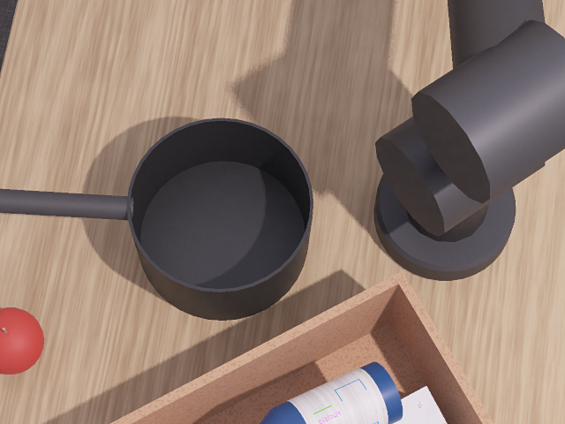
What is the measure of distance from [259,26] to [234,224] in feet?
0.71

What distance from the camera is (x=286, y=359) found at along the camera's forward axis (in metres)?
1.47

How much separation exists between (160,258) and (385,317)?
0.735 feet

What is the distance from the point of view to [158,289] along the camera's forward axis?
153.7cm

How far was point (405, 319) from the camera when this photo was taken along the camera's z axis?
58.05 inches

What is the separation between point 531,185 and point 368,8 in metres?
0.25

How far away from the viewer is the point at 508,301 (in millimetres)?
1555

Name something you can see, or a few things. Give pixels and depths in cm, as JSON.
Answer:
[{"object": "pot", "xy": [207, 216], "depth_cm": 157.9}]

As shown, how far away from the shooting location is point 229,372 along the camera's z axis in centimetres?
140.5

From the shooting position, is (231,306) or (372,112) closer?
(231,306)

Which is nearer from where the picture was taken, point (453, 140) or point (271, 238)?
point (453, 140)

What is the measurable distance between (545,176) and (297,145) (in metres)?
0.24

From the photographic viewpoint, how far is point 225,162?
1.60 m

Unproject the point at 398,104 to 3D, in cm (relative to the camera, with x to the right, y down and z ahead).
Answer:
(11.6, -10.7, 162.7)

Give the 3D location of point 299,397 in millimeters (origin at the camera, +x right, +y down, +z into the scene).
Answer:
(14, 156, 1376)

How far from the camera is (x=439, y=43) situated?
1.65 meters

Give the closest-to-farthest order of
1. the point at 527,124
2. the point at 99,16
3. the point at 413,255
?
the point at 527,124 → the point at 413,255 → the point at 99,16

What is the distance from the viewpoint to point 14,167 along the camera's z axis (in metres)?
1.60
